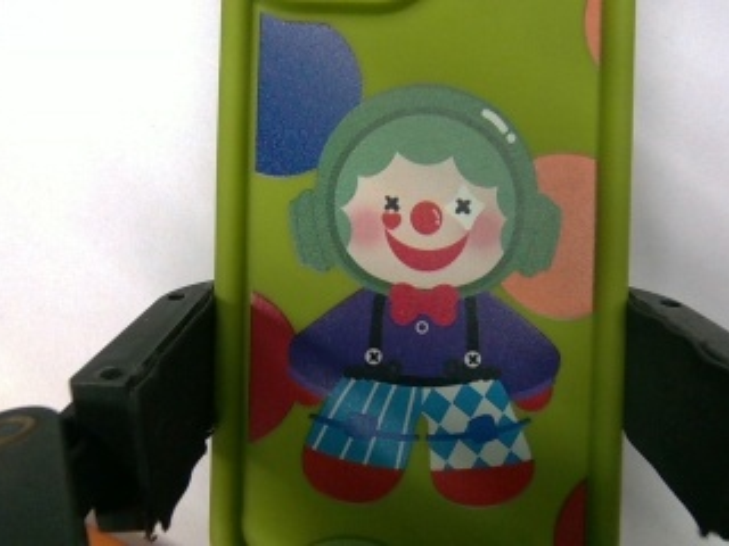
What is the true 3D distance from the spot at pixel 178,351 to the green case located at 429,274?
3.5 cm

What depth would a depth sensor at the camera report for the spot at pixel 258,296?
7.2 cm

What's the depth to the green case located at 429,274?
7.1 cm

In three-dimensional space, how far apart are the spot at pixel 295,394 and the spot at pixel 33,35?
10.3 cm

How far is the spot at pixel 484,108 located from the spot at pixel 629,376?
4.3 cm

